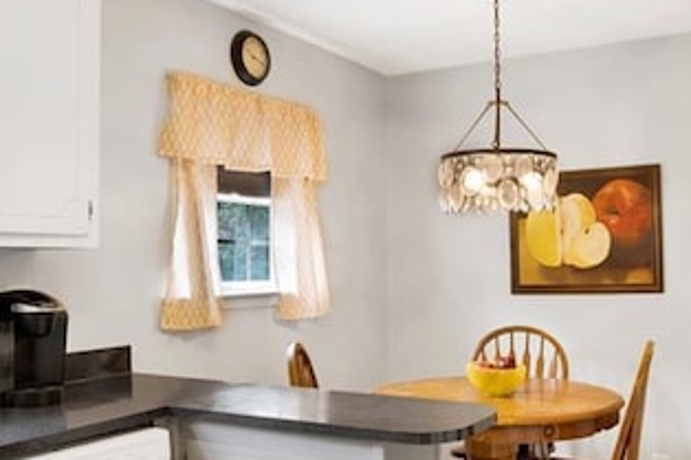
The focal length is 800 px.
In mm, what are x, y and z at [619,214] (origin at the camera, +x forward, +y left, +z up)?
(3877, -1349, 74)

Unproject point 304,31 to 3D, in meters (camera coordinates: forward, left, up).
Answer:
(3.76, 0.18, 0.91)

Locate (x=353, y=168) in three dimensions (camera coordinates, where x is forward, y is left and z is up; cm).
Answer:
(427, -5, 32)

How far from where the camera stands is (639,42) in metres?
3.86

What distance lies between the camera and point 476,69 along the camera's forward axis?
4301 millimetres

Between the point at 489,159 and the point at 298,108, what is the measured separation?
3.73 feet

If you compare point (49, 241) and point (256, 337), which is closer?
point (49, 241)

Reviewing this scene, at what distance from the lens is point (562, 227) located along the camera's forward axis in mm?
4018

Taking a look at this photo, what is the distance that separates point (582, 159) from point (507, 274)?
2.30 ft

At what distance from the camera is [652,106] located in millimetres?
3821

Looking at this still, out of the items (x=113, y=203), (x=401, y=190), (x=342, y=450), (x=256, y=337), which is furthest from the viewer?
(x=401, y=190)

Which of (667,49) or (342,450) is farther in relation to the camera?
(667,49)

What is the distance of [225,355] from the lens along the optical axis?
10.9ft

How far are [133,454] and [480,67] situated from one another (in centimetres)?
295

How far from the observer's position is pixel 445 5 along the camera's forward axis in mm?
3374

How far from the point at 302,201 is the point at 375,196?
2.55 feet

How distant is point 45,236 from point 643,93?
285 centimetres

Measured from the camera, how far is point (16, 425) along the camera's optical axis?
1.98 m

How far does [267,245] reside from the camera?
144 inches

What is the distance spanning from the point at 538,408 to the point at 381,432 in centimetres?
118

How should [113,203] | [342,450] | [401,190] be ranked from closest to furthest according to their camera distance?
1. [342,450]
2. [113,203]
3. [401,190]

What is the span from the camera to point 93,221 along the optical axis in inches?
95.5
